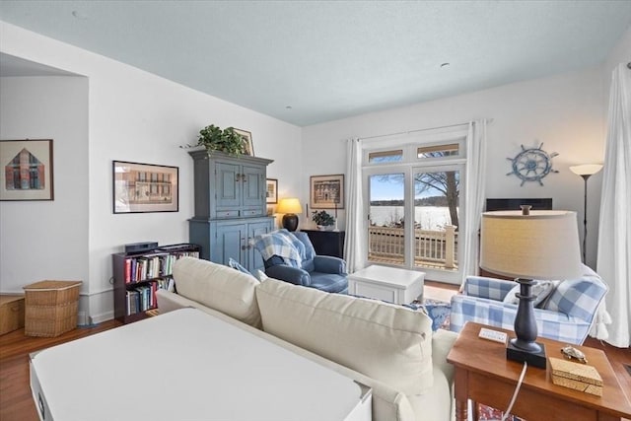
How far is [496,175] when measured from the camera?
383 centimetres

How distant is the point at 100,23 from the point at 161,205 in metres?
1.88

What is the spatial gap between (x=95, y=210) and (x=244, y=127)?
241 centimetres

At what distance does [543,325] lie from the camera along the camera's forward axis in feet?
5.28

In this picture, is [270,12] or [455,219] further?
[455,219]

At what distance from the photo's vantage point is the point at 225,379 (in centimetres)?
80

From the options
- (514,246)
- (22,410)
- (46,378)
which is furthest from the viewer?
(22,410)

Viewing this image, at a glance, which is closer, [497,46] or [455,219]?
[497,46]

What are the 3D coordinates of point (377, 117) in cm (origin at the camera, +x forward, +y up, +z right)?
(482, 159, 105)

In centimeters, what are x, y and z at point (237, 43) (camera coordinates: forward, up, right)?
(273, 161, -76)

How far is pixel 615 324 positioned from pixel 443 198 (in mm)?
2332

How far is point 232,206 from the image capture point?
389cm

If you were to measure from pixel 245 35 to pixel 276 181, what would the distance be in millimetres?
2807

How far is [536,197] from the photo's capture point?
3.57 m

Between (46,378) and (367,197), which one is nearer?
(46,378)

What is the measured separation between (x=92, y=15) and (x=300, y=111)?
291cm

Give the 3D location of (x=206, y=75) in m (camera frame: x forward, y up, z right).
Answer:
(3.40, 1.63, -1.31)

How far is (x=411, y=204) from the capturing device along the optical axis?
4633mm

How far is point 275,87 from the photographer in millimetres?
3750

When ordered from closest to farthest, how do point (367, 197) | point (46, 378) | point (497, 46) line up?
1. point (46, 378)
2. point (497, 46)
3. point (367, 197)

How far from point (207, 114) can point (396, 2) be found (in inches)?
112

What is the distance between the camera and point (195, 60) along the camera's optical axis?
3.05 m

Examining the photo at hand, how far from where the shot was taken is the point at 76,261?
2.91m
